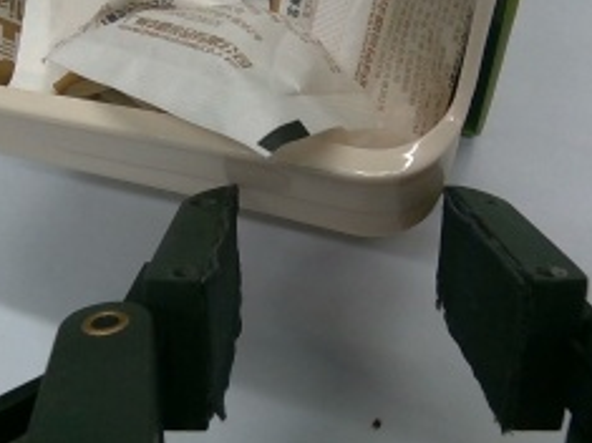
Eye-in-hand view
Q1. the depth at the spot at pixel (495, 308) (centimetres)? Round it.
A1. 8 cm or so.

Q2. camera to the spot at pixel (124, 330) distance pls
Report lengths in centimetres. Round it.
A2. I'd say 7 cm.

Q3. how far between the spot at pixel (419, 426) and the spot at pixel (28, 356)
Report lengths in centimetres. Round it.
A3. The distance is about 10 cm.

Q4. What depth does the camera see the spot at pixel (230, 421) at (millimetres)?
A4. 130 mm from the camera.

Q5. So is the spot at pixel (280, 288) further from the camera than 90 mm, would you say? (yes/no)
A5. yes

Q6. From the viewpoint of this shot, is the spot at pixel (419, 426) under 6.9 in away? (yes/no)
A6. yes

